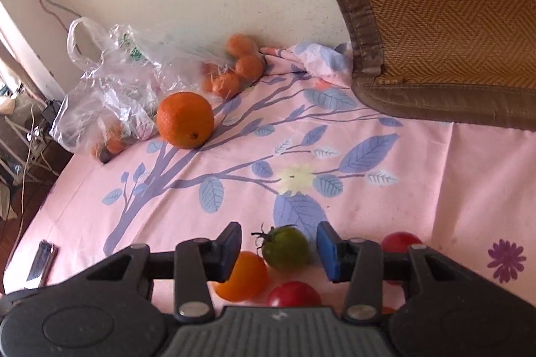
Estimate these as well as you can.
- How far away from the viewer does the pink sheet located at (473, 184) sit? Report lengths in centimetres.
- Depth: 15.0 centimetres.
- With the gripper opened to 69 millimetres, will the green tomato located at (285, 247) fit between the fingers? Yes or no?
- Yes.
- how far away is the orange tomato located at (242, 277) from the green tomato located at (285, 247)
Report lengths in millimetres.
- I get 30 millimetres.
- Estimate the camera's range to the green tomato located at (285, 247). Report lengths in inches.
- About 6.2 inches from the camera.
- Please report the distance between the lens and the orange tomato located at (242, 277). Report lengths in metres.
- The camera is 0.153 metres from the orange tomato located at (242, 277).
